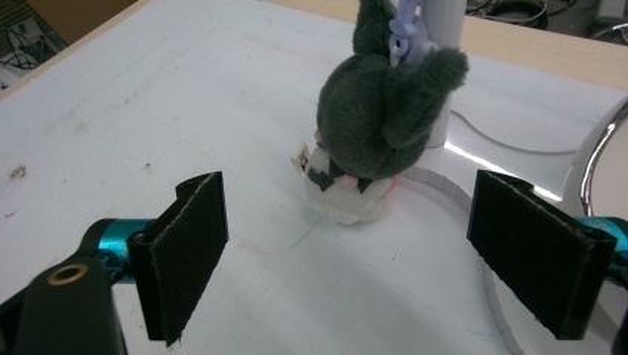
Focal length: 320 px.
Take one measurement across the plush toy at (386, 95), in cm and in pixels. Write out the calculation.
True size ≈ 11.2 cm
Endpoints: (333, 218), (420, 21)
Size in pixels = √((420 - 333)² + (218 - 21)²) = 215 px
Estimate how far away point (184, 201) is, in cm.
8.0
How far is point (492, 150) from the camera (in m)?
0.206
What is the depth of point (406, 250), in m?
0.193
